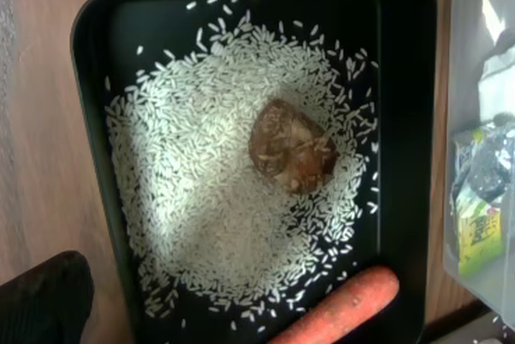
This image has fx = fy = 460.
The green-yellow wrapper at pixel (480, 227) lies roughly 310 millimeters from the fingertips.
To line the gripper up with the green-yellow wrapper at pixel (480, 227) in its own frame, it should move 141 millimeters to the right and 171 millimeters down.
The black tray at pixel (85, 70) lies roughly 158 millimeters from the fingertips.
